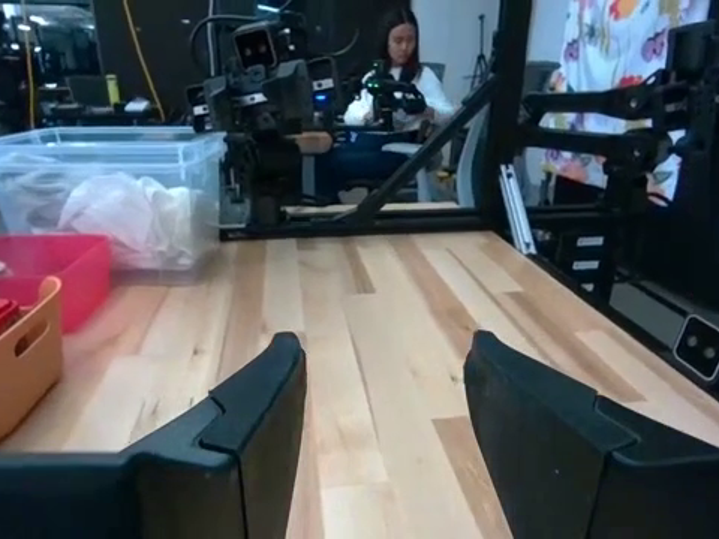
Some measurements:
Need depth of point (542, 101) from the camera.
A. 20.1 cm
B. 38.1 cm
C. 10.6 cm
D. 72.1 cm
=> D
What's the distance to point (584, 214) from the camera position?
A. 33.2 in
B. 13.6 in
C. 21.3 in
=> A
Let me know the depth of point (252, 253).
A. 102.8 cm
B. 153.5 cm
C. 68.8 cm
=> C
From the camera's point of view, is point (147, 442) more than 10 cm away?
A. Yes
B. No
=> B
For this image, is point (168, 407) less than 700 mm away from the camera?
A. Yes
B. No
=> A
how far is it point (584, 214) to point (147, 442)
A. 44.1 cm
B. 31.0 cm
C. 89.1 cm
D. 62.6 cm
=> C
